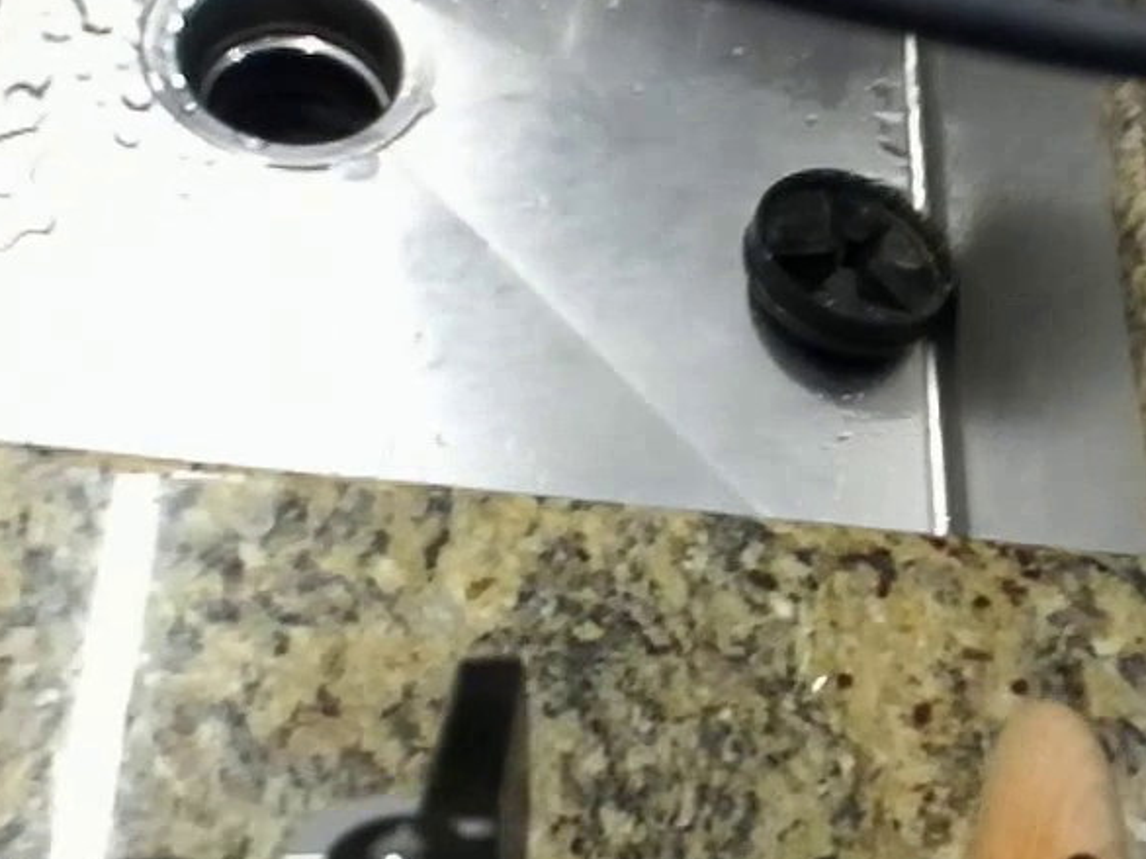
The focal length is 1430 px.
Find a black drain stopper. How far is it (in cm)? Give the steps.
Position in the image: (841, 245)
Endpoints: (747, 227), (951, 309)
Size in pixels = sqrt((951 - 747)^2 + (309 - 227)^2) = 220 px
Real size ≈ 8.7 cm
Depth = focal length * real size / size in pixels = 1430 * 8.7 / 220 = 56.5 cm
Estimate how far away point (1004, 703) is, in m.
0.364
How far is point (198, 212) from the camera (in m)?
0.551
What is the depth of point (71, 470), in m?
0.337
